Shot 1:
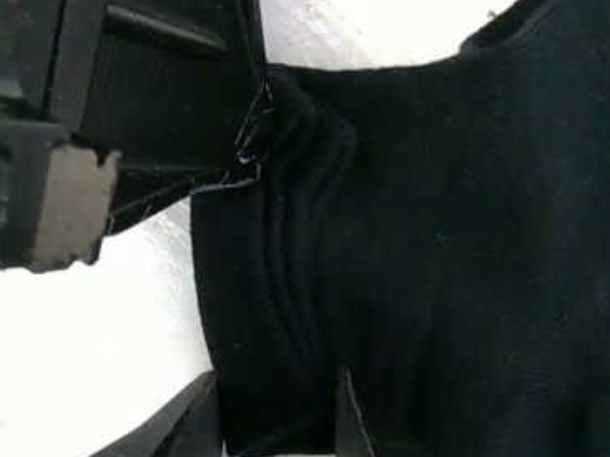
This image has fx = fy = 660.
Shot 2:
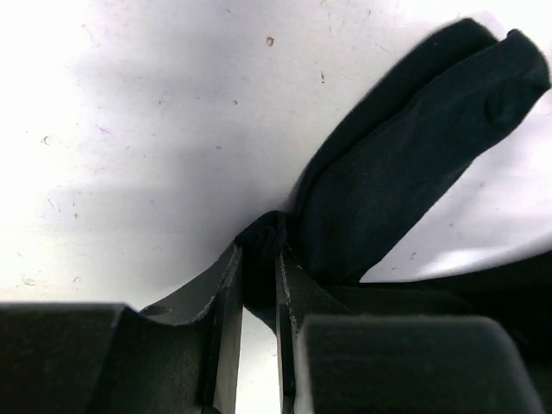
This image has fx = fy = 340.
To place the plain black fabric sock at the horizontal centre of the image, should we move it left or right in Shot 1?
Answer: Left
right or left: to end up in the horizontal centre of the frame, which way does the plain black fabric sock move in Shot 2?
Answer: Left
